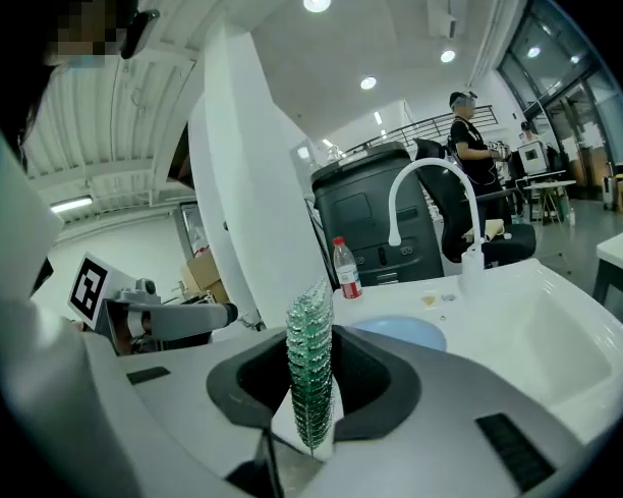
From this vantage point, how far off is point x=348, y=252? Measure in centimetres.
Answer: 44.4
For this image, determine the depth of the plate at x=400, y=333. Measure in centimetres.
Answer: 29.2
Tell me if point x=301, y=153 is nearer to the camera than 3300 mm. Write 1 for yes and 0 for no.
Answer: 1
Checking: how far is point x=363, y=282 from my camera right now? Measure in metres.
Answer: 0.751
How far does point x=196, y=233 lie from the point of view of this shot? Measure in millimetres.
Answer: 1789
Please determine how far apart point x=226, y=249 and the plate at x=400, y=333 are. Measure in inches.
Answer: 51.1
